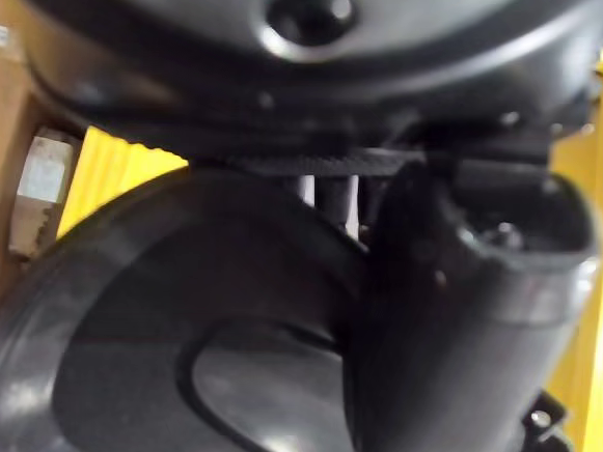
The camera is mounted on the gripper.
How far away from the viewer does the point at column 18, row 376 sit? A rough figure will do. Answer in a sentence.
The camera sees the point at column 18, row 376 at a depth of 75 mm.
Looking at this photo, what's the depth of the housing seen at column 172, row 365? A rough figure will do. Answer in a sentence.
The housing seen at column 172, row 365 is at a depth of 85 mm.
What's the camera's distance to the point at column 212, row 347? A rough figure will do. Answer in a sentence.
The point at column 212, row 347 is at a depth of 85 mm.
